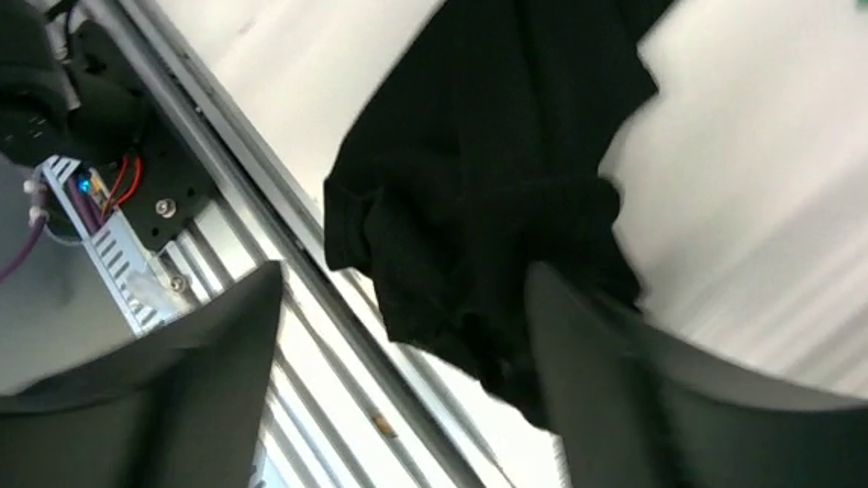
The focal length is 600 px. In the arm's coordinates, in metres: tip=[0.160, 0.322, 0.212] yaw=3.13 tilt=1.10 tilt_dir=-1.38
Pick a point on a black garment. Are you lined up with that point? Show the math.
Black garment: at (462, 181)
Going straight down, the gripper lands at: (542, 297)
Gap right in the image: about -0.036 m
Gap up in the image: about 0.064 m
Image right, in the arm's axes = (cos(yaw), sin(yaw)) = (cos(3.13), sin(3.13)) = (-1.000, 0.012)
Image up, in the arm's axes = (-sin(yaw), cos(yaw)) = (-0.012, -1.000)
Move = gap right * image right + gap up * image up = -0.036 * (-1.000, 0.012) + 0.064 * (-0.012, -1.000) = (0.035, -0.064) m
Goal = tip + move = (0.160, 0.322) + (0.035, -0.064) = (0.195, 0.258) m
Distance to move = sqrt(0.035^2 + (-0.064)^2) = 0.073 m
Lined up (within 0.02 m)? 0.073 >= 0.02, so no
